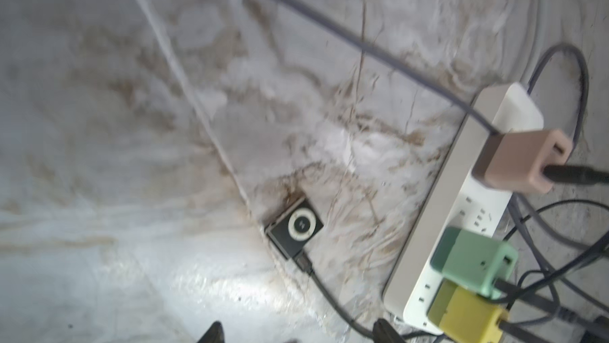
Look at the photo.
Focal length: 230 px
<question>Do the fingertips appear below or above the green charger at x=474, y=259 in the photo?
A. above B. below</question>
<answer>B</answer>
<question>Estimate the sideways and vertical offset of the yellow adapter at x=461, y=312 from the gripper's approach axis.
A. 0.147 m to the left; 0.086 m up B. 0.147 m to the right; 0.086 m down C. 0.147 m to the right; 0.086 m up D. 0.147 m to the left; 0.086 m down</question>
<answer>B</answer>
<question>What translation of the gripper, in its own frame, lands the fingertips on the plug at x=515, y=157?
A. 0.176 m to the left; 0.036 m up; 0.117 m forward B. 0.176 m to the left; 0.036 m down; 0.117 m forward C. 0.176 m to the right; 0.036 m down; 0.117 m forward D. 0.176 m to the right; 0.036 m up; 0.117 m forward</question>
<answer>D</answer>
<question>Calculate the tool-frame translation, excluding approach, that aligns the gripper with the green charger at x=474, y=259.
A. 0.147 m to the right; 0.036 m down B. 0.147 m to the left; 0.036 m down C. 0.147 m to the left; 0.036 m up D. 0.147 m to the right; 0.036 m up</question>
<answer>A</answer>
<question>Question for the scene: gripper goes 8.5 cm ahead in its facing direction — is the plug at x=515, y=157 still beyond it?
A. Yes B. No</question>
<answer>A</answer>
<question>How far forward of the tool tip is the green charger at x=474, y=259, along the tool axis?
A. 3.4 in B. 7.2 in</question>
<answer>A</answer>
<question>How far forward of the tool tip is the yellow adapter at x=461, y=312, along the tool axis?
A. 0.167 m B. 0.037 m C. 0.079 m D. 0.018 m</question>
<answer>C</answer>
